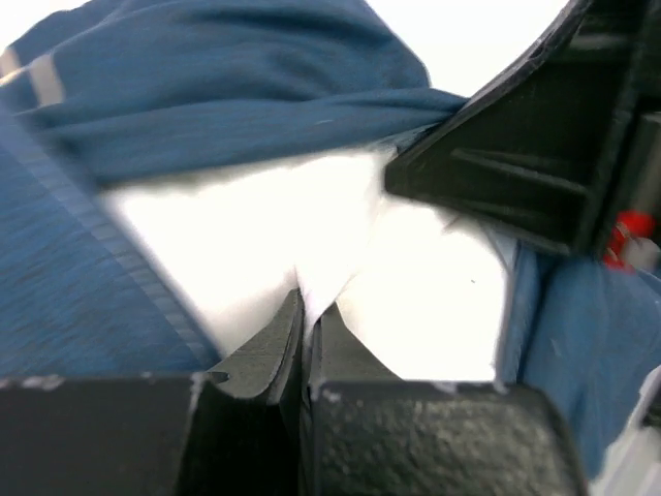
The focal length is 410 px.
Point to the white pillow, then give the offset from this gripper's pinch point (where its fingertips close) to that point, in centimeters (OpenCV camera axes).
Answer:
(259, 228), offset (-2.2, -2.6, 1.1)

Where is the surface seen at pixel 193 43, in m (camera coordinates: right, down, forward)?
(-0.051, -0.079, 0.152)

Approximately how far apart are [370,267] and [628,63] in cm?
10.9

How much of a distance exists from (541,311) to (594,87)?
113mm

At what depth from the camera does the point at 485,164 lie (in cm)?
14.8

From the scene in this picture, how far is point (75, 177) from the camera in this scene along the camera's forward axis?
140 mm

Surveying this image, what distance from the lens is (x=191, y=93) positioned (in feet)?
0.499

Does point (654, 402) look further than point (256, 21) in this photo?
Yes

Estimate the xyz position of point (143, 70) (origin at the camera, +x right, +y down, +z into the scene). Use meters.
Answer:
(-0.068, -0.066, 0.147)

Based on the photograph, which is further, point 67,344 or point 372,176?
point 372,176

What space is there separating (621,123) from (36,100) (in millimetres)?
186

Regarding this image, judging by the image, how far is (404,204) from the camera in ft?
0.607

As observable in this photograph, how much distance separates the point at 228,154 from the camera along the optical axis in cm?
15.2

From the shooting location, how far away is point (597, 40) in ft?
0.350

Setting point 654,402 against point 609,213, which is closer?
point 609,213

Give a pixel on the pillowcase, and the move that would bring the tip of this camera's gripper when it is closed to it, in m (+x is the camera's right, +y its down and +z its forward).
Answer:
(208, 93), offset (-0.041, -0.078, 0.005)

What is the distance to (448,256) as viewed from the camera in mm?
190

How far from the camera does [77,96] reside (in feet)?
0.464

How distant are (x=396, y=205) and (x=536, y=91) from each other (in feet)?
0.246
